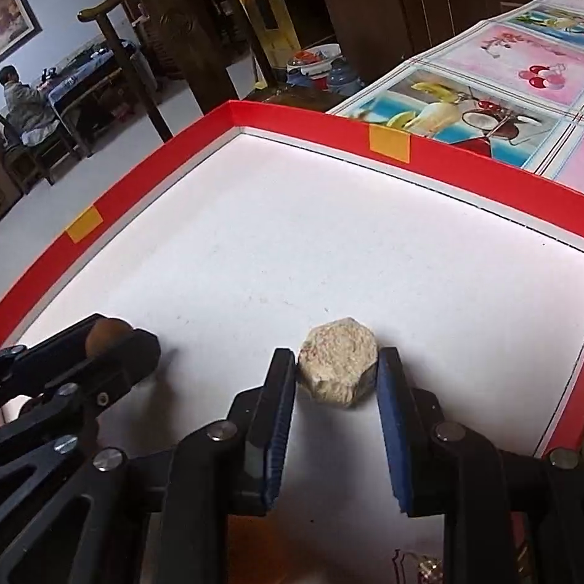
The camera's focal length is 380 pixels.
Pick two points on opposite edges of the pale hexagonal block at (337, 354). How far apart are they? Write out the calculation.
Actual size ≈ 2.9 cm
Opposite edges: (330, 405), (343, 317)
Size in the image = √((343 - 330)² + (405 - 317)²) = 89 px
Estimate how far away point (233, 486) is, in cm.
6.5
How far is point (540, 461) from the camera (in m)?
0.066
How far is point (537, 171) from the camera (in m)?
0.182
